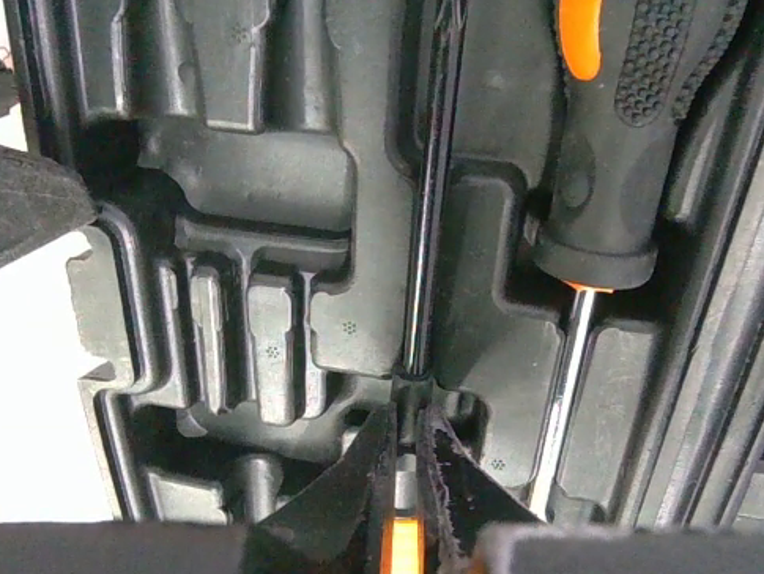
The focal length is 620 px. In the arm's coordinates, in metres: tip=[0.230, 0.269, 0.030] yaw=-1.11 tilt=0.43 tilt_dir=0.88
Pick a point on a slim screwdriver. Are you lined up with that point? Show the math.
Slim screwdriver: at (648, 22)
Going straight down, the gripper lands at: (409, 409)
Error right in the image ≈ 0.041 m
Error up in the image ≈ 0.085 m
Image right, in the arm's axes = (cos(yaw), sin(yaw)) = (cos(-1.11), sin(-1.11)) = (0.445, -0.896)
Image up, in the arm's axes = (-sin(yaw), cos(yaw)) = (0.896, 0.445)
Move = error right × image right + error up × image up = 0.041 × (0.445, -0.896) + 0.085 × (0.896, 0.445) = (0.094, 0.001) m
Goal = tip + move = (0.230, 0.269) + (0.094, 0.001) = (0.324, 0.270) m
Length of the move = √(0.094² + 0.001²) = 0.094 m
Lined up (within 0.02 m)? 0.094 ≥ 0.02, so no
